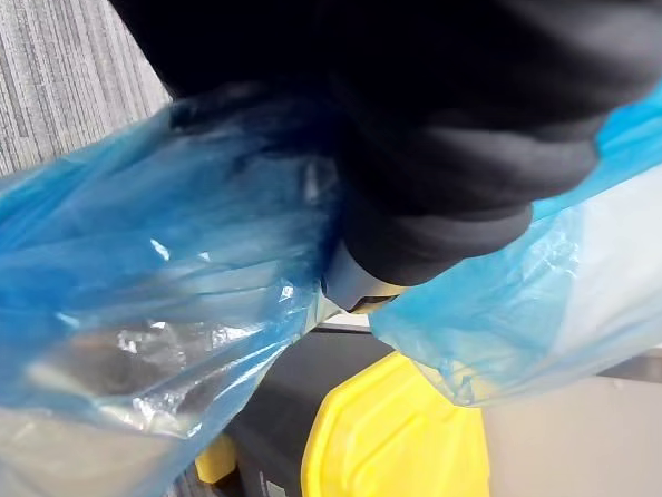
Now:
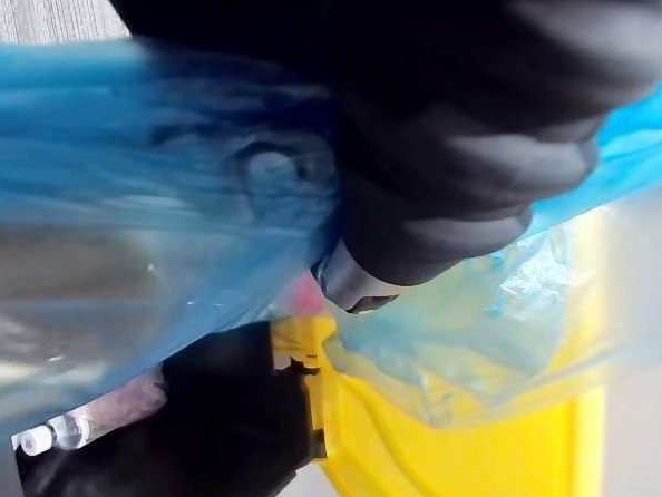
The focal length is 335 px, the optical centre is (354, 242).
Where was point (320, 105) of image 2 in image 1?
moved
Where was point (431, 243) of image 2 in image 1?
on the gripper
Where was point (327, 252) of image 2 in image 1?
on the gripper
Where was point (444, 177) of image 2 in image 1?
on the gripper
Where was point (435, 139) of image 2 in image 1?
on the gripper
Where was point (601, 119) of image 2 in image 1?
on the gripper
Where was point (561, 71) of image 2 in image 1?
on the gripper
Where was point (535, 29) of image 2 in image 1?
on the gripper
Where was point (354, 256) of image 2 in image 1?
on the gripper
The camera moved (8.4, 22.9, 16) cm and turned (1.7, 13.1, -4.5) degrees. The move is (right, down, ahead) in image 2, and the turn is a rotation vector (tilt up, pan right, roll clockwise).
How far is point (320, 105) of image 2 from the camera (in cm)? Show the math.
In image 1: it moved, so can't triangulate
Depth by eye ≈ 7.5 cm
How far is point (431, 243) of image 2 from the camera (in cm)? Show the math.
In image 1: it moves with the camera, so can't triangulate
Depth by eye ≈ 7.7 cm
